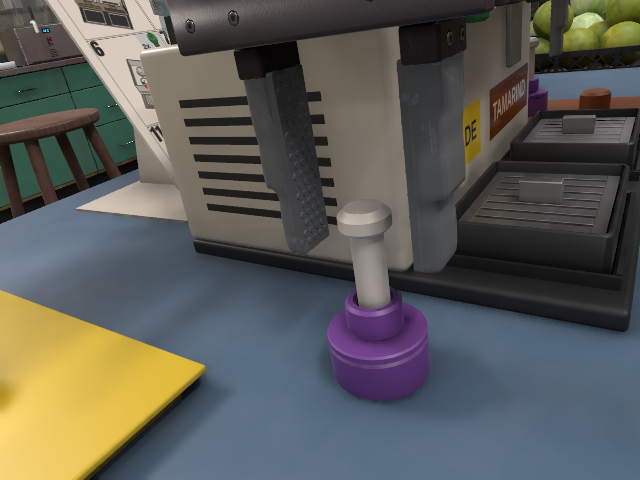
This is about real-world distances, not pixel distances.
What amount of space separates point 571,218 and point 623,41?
72.08 inches

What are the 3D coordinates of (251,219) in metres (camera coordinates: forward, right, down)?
(0.324, -0.046, -0.014)

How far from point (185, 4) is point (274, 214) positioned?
0.158 metres

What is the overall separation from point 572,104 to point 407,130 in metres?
0.510

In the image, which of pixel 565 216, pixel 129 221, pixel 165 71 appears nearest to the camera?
pixel 565 216

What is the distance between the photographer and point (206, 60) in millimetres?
285

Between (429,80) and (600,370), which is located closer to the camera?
(429,80)

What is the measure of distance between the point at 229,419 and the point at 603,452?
0.478 ft

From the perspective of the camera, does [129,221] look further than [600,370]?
Yes

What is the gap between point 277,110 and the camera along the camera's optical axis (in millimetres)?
181

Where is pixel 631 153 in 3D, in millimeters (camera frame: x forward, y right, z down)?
(344, 222, -62)

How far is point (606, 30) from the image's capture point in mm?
1823

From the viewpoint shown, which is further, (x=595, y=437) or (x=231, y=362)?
(x=231, y=362)

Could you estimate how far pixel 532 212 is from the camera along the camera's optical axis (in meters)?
0.282

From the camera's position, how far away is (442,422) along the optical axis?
19.2 centimetres

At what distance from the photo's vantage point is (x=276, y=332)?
0.265m

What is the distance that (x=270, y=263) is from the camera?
33.3cm

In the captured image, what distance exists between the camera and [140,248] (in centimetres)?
40.4

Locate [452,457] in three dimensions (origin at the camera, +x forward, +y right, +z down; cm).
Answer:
(17.7, 4.9, 8.0)

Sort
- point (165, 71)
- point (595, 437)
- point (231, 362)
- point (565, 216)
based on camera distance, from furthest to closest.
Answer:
point (165, 71)
point (565, 216)
point (231, 362)
point (595, 437)

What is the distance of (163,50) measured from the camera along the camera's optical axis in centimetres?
30.2

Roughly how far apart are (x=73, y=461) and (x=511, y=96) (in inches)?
16.25

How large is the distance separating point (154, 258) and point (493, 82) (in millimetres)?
299
